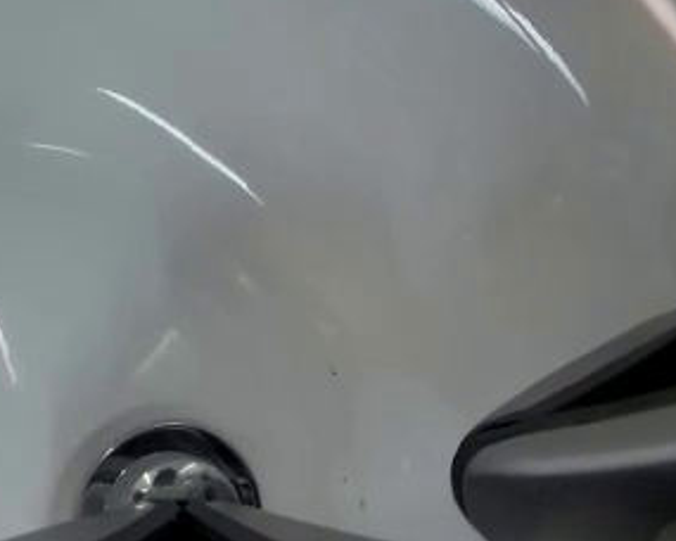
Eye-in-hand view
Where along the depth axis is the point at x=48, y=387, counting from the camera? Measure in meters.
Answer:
0.073 m.
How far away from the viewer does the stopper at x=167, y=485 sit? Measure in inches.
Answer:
3.6 in.
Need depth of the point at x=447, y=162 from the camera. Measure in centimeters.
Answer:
17.9 cm.
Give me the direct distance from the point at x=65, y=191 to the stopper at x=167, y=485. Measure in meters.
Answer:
0.100 m.
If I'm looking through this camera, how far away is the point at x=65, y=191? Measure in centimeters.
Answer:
8.4 cm.
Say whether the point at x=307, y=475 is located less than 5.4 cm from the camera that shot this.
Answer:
No.
